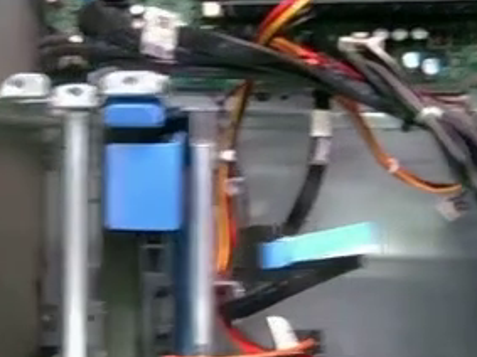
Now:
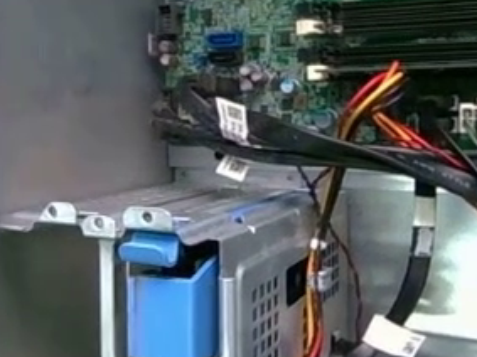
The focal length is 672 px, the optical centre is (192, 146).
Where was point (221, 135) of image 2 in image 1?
[139, 51]
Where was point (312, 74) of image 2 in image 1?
[207, 11]
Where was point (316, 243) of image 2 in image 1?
[228, 154]
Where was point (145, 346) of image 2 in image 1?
[124, 213]
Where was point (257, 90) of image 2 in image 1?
hidden
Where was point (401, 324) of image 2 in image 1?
[294, 234]
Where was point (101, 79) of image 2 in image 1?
out of view
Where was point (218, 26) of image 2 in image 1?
out of view
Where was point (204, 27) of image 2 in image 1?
out of view
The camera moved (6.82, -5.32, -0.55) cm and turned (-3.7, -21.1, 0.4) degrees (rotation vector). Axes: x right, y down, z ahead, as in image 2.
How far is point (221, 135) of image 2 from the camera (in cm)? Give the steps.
In image 1: (139, 51)
Lens distortion: small
Without the rotation = (139, 51) rotated by (3.7, 21.1, -0.4) degrees = (392, 0)
Shift in x = 392 − 221 = 171 px
Pixels from centre = 392 − 192 = 200 px
Depth = (focal length × move right − pixels from centre × move ahead) / shift = (672 × 6.82 − 200 × (-0.55)) / 171 = (4583.04 − (-110)) / 171 = 4693.04 / 171 = 27.4 cm
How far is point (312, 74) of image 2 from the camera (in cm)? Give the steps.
In image 1: (207, 11)
Lens distortion: small
Without the rotation = (207, 11) rotated by (3.7, 21.1, -0.4) degrees = (470, -49)
Shift in x = 470 − 312 = 158 px
Pixels from centre = 470 − 192 = 278 px
Depth = (focal length × move right − pixels from centre × move ahead) / shift = (672 × 6.82 − 278 × (-0.55)) / 158 = (4583.04 − (-152.9)) / 158 = 4735.94 / 158 = 30.0 cm
